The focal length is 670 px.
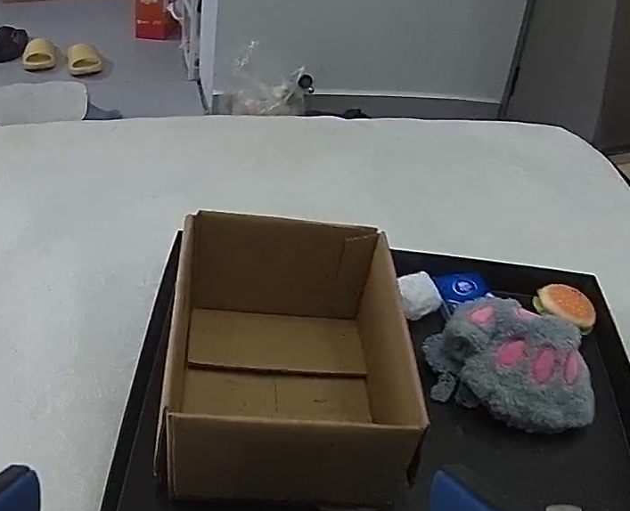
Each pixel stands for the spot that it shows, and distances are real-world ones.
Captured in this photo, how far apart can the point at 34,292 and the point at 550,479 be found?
0.462 meters

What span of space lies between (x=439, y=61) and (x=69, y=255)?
4.947ft

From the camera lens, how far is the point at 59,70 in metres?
1.943

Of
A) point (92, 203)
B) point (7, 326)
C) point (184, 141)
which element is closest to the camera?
point (7, 326)

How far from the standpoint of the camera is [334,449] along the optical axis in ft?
1.178

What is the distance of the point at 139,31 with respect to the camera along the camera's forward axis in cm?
218.4

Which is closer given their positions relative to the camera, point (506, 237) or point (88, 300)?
point (88, 300)

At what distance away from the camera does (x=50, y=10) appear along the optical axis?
93.99 inches

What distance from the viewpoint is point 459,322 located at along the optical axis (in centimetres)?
50.0

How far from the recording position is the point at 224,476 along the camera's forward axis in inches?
14.60

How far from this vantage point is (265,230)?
49.8 centimetres

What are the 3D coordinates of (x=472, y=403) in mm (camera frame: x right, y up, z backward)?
(125, -113, -499)

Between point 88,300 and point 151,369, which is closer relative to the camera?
point 151,369

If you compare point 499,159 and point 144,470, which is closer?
point 144,470

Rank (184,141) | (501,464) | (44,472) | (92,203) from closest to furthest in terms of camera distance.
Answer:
1. (44,472)
2. (501,464)
3. (92,203)
4. (184,141)

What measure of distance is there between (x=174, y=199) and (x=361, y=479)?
1.340 ft

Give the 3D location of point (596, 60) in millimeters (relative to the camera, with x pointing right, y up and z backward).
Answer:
(723, 502, -1531)

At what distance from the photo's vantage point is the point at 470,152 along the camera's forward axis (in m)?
0.852

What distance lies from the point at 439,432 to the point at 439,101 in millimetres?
1596

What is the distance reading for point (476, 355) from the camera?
1.609ft

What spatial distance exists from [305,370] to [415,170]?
15.08 inches

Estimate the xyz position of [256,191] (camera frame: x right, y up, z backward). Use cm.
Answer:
(-6.4, 7.0, -72.3)

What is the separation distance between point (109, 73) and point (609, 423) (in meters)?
1.851
